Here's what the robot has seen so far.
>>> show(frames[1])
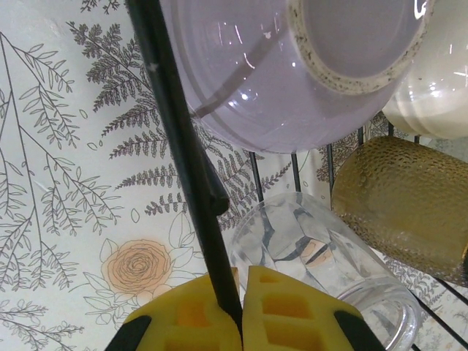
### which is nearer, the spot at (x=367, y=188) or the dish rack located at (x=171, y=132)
dish rack located at (x=171, y=132)

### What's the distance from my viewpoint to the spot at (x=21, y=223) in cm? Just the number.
14.7

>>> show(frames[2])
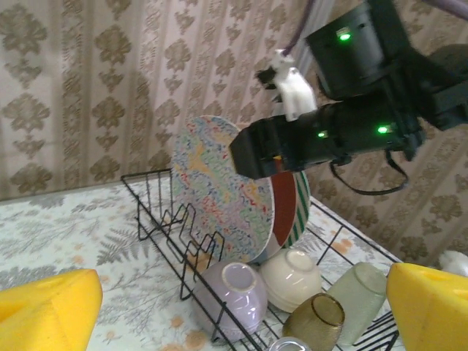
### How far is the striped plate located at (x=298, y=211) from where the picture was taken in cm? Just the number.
48.1

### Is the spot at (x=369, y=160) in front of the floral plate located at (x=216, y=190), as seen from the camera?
Nope.

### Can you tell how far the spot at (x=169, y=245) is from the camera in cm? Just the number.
54.4

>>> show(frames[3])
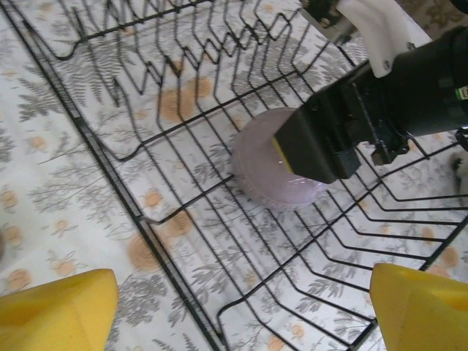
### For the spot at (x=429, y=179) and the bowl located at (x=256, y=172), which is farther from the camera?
spot at (x=429, y=179)

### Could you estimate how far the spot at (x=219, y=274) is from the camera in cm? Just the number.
30.1

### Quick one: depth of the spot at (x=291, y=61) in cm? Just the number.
41.9

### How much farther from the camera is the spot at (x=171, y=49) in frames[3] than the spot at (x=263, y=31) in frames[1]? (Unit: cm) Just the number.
29.6

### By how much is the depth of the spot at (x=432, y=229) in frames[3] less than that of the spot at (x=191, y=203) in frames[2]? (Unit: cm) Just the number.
17.4

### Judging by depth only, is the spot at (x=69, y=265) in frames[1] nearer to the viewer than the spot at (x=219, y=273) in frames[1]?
Nope.

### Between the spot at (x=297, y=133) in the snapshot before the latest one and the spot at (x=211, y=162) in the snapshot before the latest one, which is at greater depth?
spot at (x=211, y=162) in the snapshot before the latest one

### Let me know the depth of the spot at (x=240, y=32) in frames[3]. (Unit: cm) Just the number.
41.2

